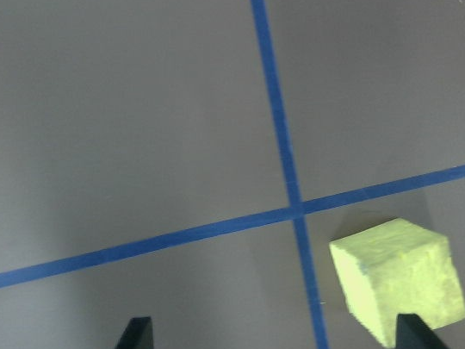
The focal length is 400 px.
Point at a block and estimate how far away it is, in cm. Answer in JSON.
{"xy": [395, 269], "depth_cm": 25.2}
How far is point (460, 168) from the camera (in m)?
0.318
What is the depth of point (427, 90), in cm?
30.7
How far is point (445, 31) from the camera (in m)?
0.304
